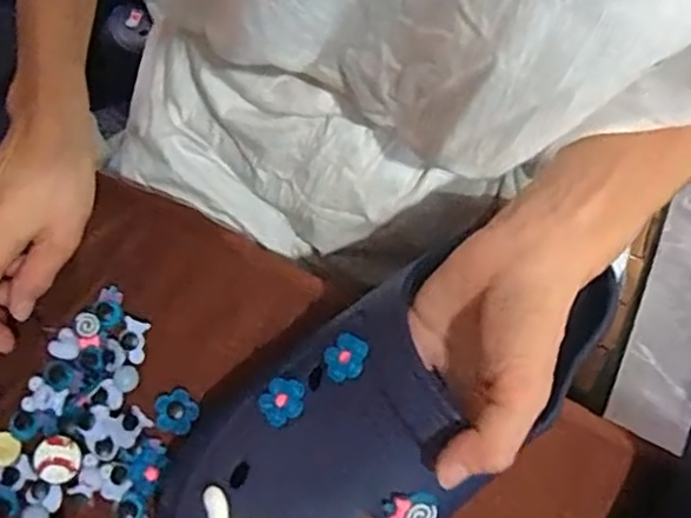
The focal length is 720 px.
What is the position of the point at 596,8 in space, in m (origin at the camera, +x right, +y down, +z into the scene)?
(0.080, -0.081, 0.239)

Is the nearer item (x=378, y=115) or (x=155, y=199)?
(x=378, y=115)

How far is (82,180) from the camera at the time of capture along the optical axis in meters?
0.380

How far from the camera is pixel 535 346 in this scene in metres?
0.314

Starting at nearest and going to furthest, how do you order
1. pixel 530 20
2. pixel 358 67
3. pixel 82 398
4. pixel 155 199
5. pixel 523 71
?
pixel 530 20
pixel 523 71
pixel 358 67
pixel 82 398
pixel 155 199

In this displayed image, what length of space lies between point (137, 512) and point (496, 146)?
27.7 cm

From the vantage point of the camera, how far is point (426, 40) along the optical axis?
0.966ft

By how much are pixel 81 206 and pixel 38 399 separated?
118 millimetres

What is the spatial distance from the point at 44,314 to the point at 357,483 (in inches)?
8.43

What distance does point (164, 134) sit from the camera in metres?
0.530

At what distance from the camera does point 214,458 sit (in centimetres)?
37.0

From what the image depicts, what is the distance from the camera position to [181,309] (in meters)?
0.441

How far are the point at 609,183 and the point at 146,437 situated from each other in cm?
28.0

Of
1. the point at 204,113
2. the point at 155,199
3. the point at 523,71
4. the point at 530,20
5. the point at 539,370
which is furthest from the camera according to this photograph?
the point at 204,113

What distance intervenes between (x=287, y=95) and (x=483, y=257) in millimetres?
168

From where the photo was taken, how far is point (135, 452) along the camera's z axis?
15.97 inches

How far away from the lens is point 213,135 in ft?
1.727

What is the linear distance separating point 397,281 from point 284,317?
0.089 metres

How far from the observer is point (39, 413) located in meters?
0.403

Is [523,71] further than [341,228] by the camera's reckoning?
No

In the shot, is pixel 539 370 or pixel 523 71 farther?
pixel 539 370

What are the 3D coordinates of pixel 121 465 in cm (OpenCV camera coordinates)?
(-12.9, 11.8, 40.4)

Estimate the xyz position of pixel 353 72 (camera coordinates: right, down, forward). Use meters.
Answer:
(0.003, -0.096, 0.369)
